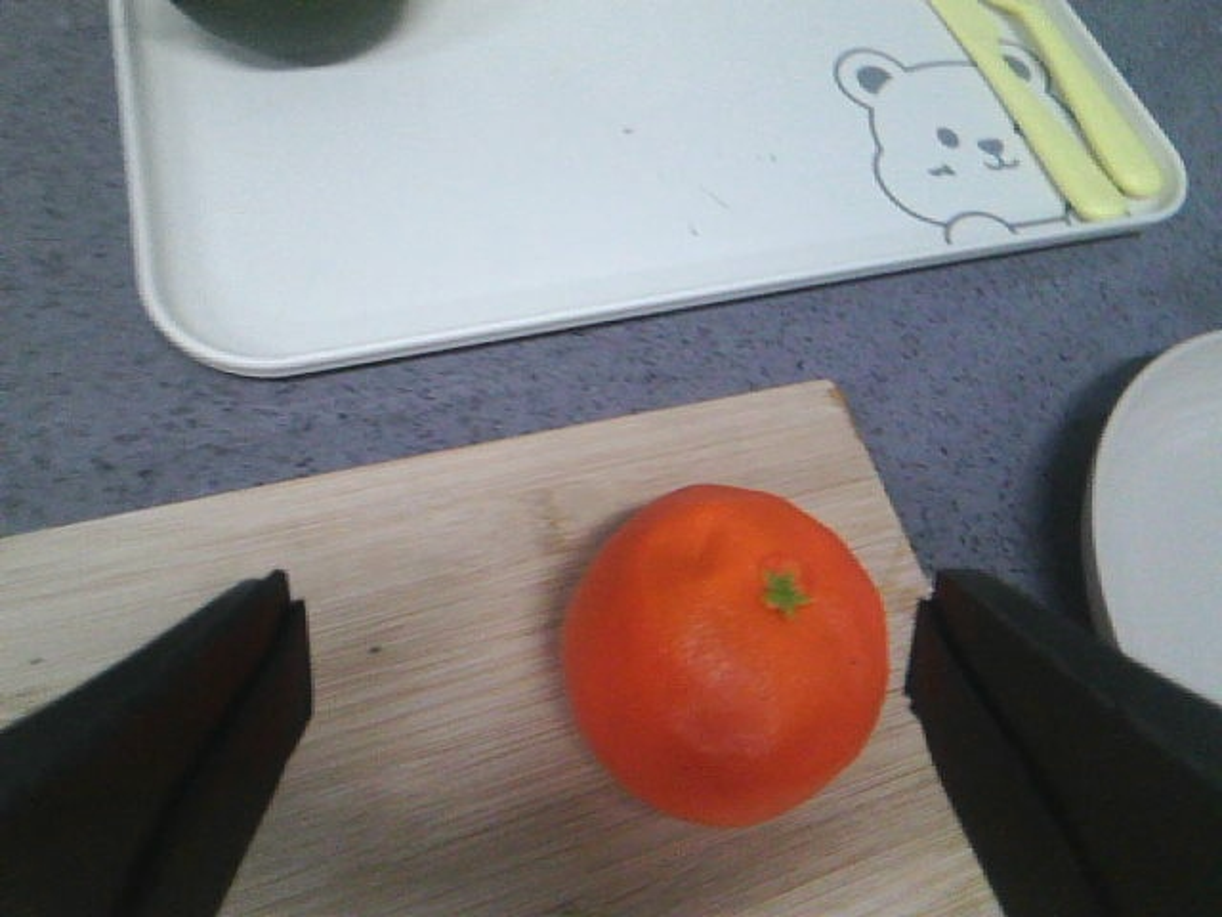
With the gripper opened to 17 cm, will the orange fit between the fingers?
Yep
Depth reading at the yellow-green knife at pixel (x=1072, y=167) in centimetres?
36.8
